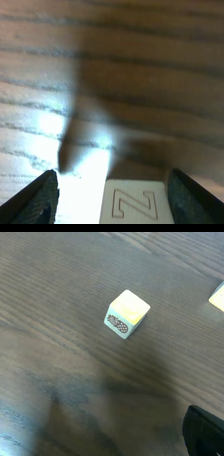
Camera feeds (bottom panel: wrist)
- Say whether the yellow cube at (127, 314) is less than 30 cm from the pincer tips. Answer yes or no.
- Yes.
